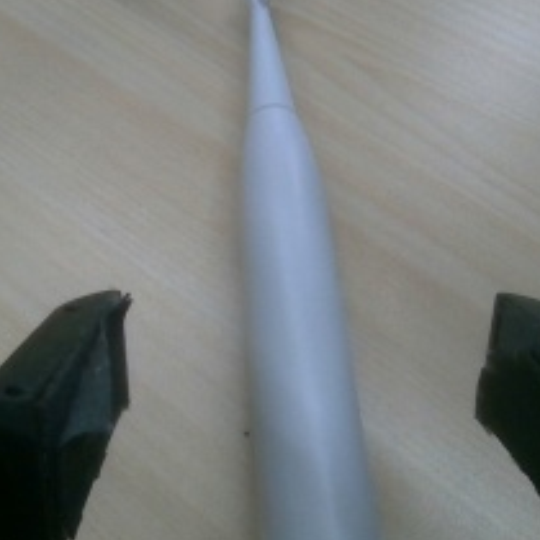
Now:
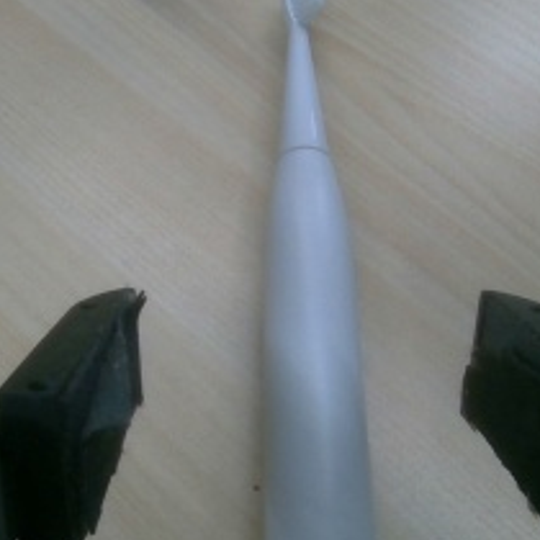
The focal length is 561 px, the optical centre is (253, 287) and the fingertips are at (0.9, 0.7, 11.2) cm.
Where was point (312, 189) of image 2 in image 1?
[281, 146]
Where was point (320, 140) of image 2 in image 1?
[285, 98]
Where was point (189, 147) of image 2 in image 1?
[160, 122]
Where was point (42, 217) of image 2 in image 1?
[19, 194]
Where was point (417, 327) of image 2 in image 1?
[398, 272]
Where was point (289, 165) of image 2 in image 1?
[256, 126]
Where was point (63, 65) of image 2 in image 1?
[34, 57]
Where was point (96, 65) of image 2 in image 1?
[67, 55]
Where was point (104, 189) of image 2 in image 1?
[79, 164]
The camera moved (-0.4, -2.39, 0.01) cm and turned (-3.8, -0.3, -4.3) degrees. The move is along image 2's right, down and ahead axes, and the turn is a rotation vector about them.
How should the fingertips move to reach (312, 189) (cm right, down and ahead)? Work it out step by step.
Match in image 1: (281, 146)
Lens distortion: small
With the camera's turn undone = (281, 146) rotated by (3.8, 0.3, 4.3) degrees = (297, 108)
Disparity in y = 108 − 189 = -81 px
Pixels from centre = 108 − 287 = -179 px
Depth = (focal length × move down − pixels from centre × move ahead) / disparity = (561 × (-2.39) − (-179) × 0.01) / (-81) = (-1340.79 − (-1.79)) / (-81) = -1339 / (-81) = 16.5 cm
Right of the camera = (x − centre x) × depth / focal length = (312 − 253) × 16.5 / 561 = 1.7 cm
Down from the camera = (y − centre y) × depth / focal length = (189 − 287) × 16.5 / 561 = -2.9 cm
From the fingertips = (right, down, depth) − fingertips = (1.7, -2.9, 16.5) − (0.9, 0.7, 11.2) = (0.8, -3.6, 5.3) cm
Between the fingers? no
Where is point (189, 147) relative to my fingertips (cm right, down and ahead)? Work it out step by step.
Match in image 1: (160, 122)
Lens distortion: small
With the camera's turn undone = (160, 122) rotated by (3.8, 0.3, 4.3) degrees = (175, 74)
Disparity in y = 74 − 147 = -73 px
Pixels from centre = 74 − 287 = -213 px
Depth = (focal length × move down − pixels from centre × move ahead) / disparity = (561 × (-2.39) − (-213) × 0.01) / (-73) = (-1340.79 − (-2.13)) / (-73) = -1338.66 / (-73) = 18.3 cm
Right of the camera = (x − centre x) × depth / focal length = (189 − 253) × 18.3 / 561 = -2.1 cm
Down from the camera = (y − centre y) × depth / focal length = (147 − 287) × 18.3 / 561 = -4.6 cm
From the fingertips = (right, down, depth) − fingertips = (-2.1, -4.6, 18.3) − (0.9, 0.7, 11.2) = (-3.0, -5.3, 7.1) cm
Between the fingers? no
